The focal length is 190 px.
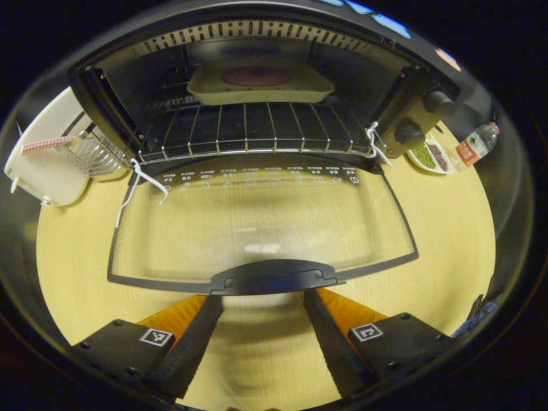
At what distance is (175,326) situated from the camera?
0.241 ft

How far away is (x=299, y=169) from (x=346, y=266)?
127mm

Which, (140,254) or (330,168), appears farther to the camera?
(330,168)

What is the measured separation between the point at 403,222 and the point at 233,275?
20.6cm

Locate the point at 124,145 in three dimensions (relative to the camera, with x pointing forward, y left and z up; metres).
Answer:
(0.129, 0.150, 0.071)

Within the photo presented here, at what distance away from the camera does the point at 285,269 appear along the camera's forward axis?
11.7 cm

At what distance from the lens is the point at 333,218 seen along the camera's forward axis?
181 mm

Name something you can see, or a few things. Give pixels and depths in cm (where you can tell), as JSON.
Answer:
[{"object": "pale rectangular dish", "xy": [260, 87], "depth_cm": 16.5}, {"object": "water bottle", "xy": [474, 144]}, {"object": "wire basket", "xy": [96, 151]}, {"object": "white appliance", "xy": [42, 165]}, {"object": "small white divided plate", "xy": [427, 155]}, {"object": "wire rack", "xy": [250, 128]}]

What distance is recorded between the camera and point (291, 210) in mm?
181

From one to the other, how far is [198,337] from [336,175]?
21.9 centimetres

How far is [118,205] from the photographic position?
0.550ft

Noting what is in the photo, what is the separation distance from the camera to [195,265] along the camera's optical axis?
0.484 feet

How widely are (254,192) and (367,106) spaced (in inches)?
6.51

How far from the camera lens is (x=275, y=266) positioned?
0.387ft

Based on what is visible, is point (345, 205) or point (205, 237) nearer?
point (205, 237)

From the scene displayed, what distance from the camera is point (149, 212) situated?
0.17m

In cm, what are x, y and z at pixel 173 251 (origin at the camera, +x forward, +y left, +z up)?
(15.1, 9.5, -5.0)

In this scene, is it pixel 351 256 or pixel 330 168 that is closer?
pixel 351 256
